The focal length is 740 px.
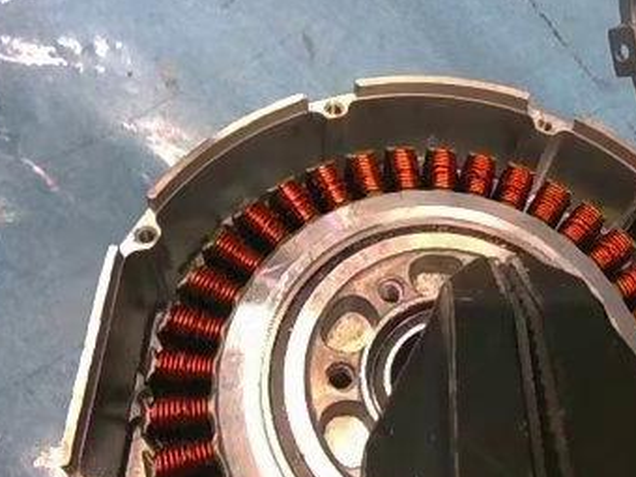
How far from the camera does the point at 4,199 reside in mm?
143

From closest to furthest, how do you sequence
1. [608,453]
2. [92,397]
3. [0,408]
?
[608,453] < [92,397] < [0,408]

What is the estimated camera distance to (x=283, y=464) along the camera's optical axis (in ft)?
0.330

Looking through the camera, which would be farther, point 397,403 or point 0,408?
point 0,408

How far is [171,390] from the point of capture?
0.106 m

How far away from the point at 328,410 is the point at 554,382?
45mm

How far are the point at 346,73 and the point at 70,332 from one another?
3.06 inches

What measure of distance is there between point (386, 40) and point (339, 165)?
6.2 centimetres

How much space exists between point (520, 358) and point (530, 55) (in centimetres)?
11.7

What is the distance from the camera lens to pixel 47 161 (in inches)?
5.80

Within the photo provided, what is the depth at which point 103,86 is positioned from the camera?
6.16 inches

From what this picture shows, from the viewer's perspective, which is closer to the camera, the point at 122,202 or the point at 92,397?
the point at 92,397

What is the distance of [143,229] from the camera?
4.22 inches

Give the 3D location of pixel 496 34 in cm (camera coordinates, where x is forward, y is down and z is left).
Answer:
(17.2, -4.9, -4.3)

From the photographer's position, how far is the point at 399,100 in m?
0.117

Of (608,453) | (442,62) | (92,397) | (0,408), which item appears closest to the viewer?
(608,453)

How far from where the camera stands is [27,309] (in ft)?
0.437

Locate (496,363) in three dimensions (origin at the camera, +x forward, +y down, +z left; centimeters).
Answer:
(7.1, 1.2, -1.7)

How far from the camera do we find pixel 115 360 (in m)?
0.103

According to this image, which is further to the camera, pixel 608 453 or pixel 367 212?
pixel 367 212

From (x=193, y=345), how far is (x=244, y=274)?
1.2 cm

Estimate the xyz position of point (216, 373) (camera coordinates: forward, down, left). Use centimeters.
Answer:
(10.6, 1.9, 1.4)
